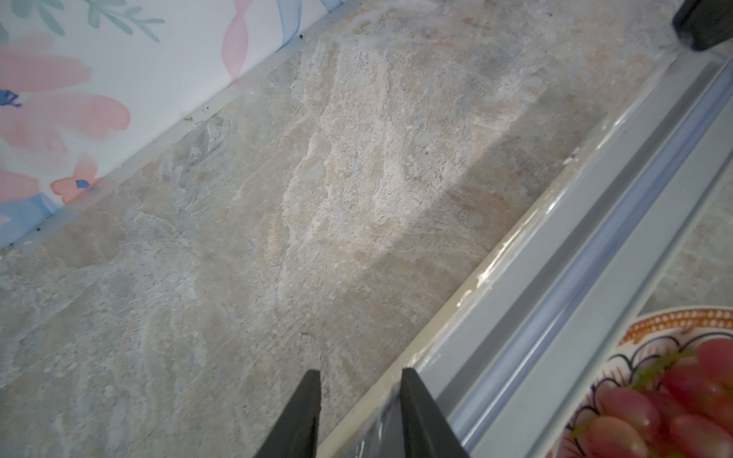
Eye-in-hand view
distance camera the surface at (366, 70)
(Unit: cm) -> Around 24.1 cm.
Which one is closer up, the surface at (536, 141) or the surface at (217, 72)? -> The surface at (536, 141) is the nearer one.
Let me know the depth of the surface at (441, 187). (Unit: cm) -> Depth: 19.4 cm.
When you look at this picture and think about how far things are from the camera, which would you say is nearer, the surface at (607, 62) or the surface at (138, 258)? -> The surface at (138, 258) sits closer.
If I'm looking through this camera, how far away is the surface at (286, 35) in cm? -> It's roughly 28.0 cm from the lens.
